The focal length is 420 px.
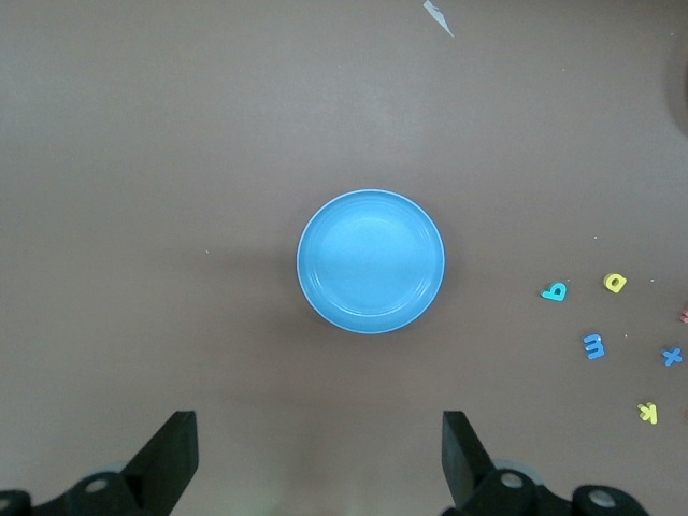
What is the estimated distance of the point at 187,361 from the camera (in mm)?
606

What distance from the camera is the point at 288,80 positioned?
0.53 metres

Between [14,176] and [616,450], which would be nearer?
[14,176]

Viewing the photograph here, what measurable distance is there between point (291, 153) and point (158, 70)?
0.20m

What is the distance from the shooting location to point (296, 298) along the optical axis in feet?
1.93

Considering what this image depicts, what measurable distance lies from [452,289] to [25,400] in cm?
65.1

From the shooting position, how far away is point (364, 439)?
0.63 m

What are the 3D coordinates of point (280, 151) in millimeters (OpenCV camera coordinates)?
(-89, -147, 548)

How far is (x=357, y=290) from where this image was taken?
1.899 feet

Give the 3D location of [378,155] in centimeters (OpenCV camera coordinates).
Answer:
(4.2, -14.2, 55.0)

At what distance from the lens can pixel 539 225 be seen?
0.57 m

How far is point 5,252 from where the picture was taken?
573mm

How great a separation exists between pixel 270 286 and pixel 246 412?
200 mm

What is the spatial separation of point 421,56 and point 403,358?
410mm

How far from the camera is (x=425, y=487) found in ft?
2.13

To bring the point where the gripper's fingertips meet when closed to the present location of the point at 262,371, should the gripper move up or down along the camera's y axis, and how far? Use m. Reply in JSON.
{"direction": "down", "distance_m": 0.097}

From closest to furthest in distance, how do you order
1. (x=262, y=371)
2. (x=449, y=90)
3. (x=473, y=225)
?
(x=449, y=90)
(x=473, y=225)
(x=262, y=371)

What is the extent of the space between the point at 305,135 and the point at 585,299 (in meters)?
0.45

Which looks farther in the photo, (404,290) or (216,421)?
(216,421)

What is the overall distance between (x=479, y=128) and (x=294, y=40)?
263 millimetres

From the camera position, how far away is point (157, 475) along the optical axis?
4.75 inches

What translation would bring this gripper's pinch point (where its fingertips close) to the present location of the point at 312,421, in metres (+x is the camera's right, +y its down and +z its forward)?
(-0.042, 0.178, 0.462)

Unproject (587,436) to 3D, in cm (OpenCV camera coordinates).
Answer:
(36.9, 26.8, 63.4)

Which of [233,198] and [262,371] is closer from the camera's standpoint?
[233,198]

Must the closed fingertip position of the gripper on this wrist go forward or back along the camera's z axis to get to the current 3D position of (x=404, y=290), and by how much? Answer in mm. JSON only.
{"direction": "forward", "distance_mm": 414}

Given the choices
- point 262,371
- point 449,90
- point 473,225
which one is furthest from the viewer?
point 262,371

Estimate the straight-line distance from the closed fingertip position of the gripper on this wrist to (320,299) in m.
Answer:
0.41
